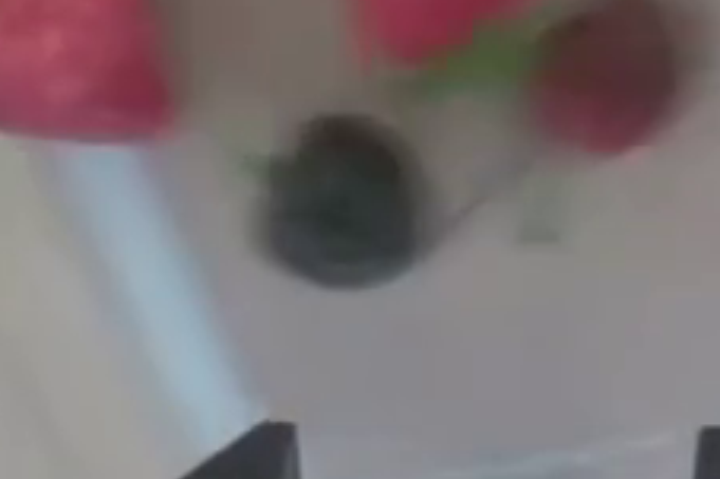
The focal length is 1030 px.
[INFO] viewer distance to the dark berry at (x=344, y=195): 16 centimeters
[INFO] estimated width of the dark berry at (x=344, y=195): 3 centimeters
